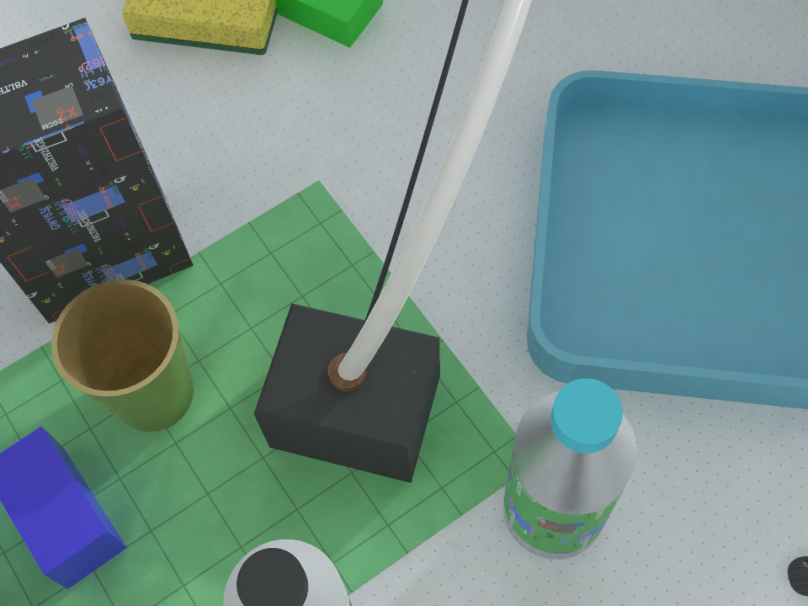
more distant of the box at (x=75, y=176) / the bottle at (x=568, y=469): box
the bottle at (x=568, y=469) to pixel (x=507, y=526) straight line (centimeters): 13.4
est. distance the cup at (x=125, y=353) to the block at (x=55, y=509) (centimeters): 10.3
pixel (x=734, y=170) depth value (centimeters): 71.4
